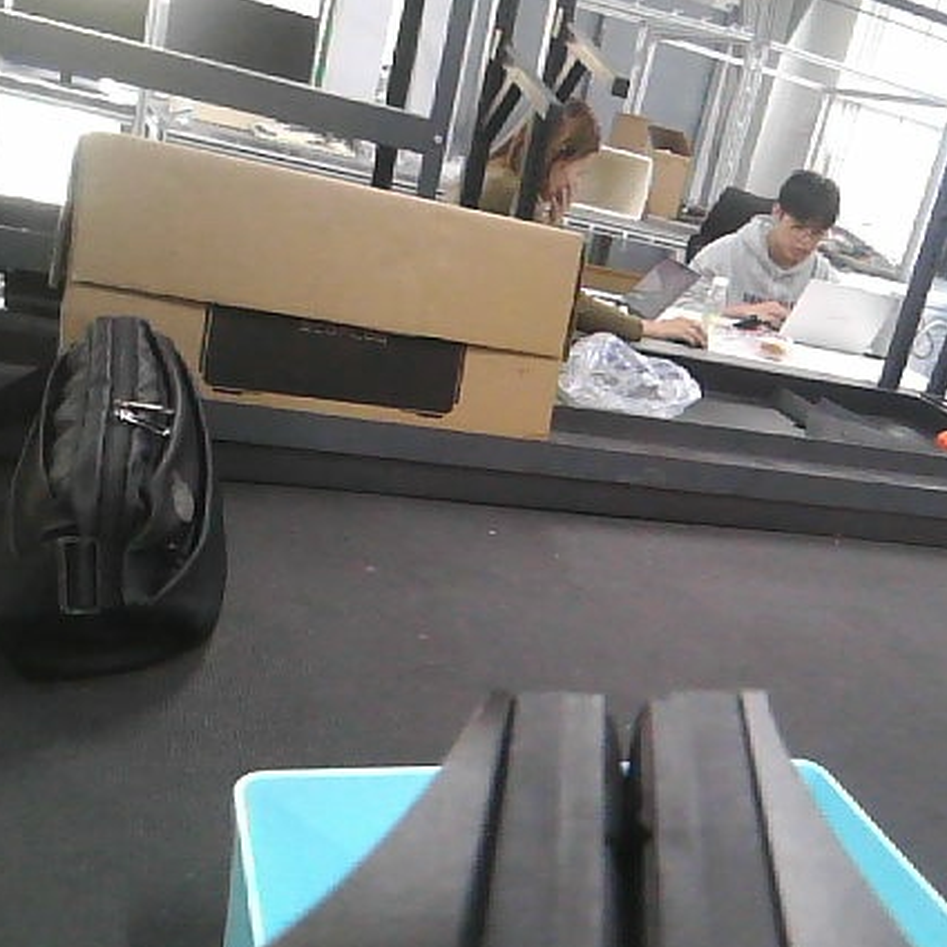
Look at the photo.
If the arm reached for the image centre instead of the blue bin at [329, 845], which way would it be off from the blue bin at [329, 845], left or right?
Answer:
right
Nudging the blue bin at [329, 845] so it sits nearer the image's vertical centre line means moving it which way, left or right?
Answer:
right
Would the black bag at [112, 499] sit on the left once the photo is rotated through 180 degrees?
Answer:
no
